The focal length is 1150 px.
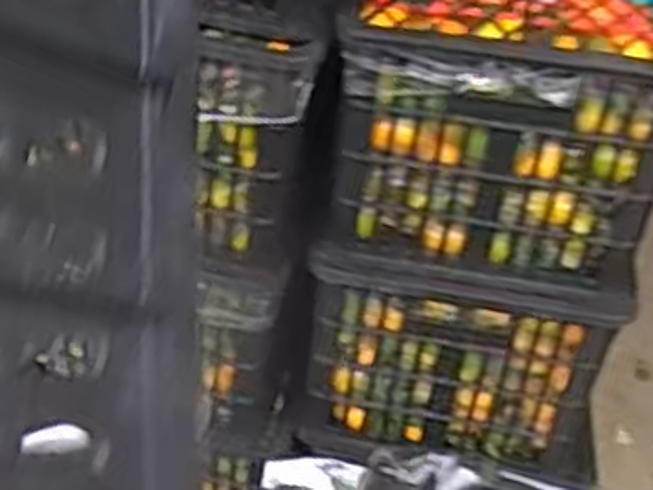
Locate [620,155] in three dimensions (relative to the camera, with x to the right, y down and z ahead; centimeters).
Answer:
(27.9, -8.6, 115.7)

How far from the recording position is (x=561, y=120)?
1.14 m

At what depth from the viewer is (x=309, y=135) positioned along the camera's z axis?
46.28 inches

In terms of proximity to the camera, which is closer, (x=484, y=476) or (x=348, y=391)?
(x=484, y=476)

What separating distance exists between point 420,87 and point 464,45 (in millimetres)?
61

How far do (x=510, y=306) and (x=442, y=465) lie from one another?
0.57 metres

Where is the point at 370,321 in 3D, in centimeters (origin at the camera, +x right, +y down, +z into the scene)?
(4.6, 8.6, 131.2)

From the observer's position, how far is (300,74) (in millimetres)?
1110

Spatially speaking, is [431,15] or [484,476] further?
[431,15]

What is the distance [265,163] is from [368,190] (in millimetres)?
113

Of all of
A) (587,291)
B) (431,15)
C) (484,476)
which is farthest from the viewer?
(587,291)

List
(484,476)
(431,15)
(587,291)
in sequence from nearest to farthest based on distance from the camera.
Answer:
(484,476) → (431,15) → (587,291)

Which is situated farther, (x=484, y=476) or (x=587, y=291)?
(x=587, y=291)

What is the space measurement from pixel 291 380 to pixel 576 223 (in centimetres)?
40.3

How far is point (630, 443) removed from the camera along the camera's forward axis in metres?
1.85

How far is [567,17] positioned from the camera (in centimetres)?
112.2

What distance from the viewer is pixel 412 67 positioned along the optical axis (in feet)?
3.68

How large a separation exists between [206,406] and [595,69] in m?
0.61

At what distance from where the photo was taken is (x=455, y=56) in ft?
3.65

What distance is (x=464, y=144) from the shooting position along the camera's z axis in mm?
1171

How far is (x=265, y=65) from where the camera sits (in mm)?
1101

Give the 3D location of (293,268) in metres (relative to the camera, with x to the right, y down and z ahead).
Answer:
(-0.039, 0.025, 1.274)

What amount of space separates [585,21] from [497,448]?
53.6 centimetres
